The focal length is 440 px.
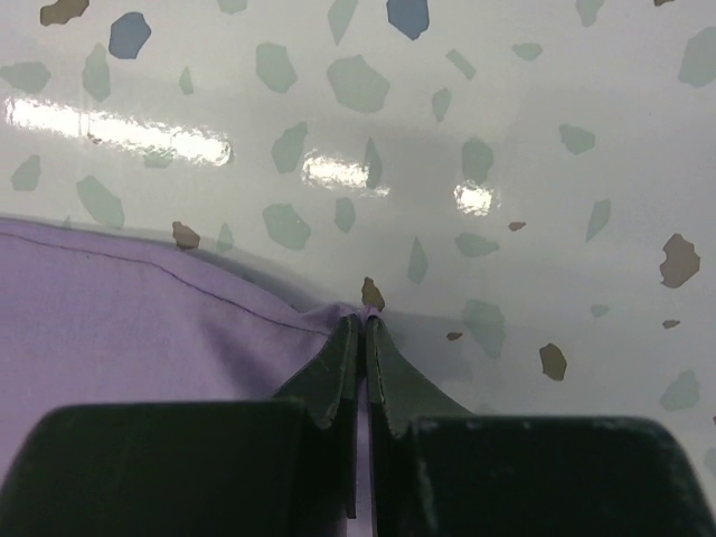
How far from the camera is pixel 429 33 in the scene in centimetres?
13.1

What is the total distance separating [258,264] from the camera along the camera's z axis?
0.15 meters

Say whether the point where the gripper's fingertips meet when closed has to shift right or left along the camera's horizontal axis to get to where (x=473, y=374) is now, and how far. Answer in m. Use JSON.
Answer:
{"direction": "right", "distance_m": 0.039}

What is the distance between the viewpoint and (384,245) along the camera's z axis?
0.15 meters

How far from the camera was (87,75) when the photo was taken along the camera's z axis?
14.3cm

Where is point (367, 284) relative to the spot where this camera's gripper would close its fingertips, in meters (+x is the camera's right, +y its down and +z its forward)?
(0.002, -0.015, 0.001)

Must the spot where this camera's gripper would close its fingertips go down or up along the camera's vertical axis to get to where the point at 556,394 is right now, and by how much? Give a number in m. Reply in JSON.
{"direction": "down", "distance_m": 0.024}

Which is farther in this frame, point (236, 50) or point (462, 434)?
point (236, 50)

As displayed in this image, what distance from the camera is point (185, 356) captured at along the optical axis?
0.521 feet

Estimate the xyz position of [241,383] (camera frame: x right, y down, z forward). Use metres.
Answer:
(-0.045, 0.038, 0.157)

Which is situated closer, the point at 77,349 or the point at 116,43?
the point at 116,43

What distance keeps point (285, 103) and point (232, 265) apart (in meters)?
0.06

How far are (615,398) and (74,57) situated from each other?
21.5 cm

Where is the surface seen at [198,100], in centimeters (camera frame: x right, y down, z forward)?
(-5.5, -5.7, 14.2)

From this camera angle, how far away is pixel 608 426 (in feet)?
0.11

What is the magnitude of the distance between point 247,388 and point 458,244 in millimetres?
89

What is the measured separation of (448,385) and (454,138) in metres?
0.08

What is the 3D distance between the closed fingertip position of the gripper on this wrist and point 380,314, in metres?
0.008

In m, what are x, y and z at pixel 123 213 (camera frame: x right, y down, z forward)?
(-0.085, -0.022, 0.152)

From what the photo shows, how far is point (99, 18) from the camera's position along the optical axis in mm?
139

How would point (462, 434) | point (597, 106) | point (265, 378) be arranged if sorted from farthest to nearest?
point (265, 378) → point (597, 106) → point (462, 434)

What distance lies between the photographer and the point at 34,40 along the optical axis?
0.14 m

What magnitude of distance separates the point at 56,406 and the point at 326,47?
16.7 centimetres

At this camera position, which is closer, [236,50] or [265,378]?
[236,50]

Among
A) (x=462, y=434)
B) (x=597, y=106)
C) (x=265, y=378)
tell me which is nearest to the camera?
(x=462, y=434)

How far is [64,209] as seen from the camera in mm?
154

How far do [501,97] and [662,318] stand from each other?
0.292 feet
